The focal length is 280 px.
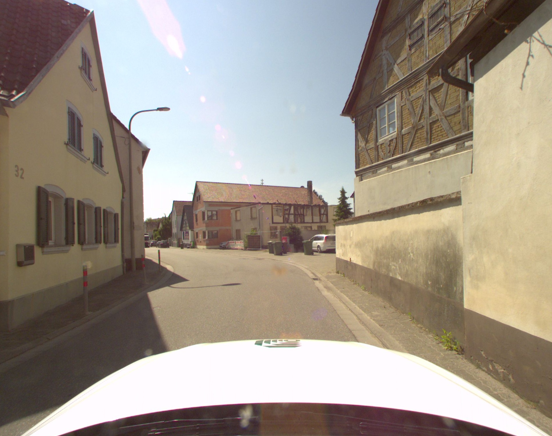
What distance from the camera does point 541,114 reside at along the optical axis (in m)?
2.20

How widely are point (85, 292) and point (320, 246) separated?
16885 mm

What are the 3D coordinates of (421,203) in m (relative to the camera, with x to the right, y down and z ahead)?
(2.22, -0.21, 4.28)

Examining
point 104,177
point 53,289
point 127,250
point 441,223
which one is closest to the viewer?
point 441,223

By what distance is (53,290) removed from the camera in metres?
6.19

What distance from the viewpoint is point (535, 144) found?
2.25 meters

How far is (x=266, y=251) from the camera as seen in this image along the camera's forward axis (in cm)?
2705

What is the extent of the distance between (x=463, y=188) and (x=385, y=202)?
6.82m

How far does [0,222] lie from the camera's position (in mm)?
4769

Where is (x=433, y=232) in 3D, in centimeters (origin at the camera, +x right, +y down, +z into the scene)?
(226, 21, 402)

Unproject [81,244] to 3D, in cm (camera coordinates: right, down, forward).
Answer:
(-560, 76, 792)

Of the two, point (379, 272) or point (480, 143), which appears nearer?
point (480, 143)

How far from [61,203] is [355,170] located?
32.2ft

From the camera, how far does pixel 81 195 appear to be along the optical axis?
809cm

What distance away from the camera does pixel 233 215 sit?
38301mm

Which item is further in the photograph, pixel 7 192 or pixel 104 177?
pixel 104 177

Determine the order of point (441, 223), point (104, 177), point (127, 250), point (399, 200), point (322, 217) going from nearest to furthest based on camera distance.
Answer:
point (441, 223)
point (399, 200)
point (104, 177)
point (127, 250)
point (322, 217)

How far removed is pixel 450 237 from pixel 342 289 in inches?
168

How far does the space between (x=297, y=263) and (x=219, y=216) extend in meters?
28.9

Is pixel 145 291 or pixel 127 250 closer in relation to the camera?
pixel 145 291

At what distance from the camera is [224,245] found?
38.8m

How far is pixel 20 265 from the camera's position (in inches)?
201

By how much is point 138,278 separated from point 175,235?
5221 cm
